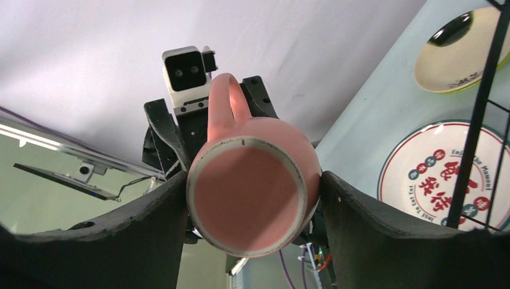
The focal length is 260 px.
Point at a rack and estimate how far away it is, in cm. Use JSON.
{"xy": [456, 214], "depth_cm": 23.0}
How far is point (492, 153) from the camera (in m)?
0.330
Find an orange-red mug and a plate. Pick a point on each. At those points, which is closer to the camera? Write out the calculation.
Orange-red mug: pixel (252, 188), depth ≈ 11.8 cm
Plate: pixel (420, 168), depth ≈ 42.2 cm
Comparison: 11.8 < 42.2
Closer: orange-red mug
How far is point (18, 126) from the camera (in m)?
0.683
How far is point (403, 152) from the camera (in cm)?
44.9
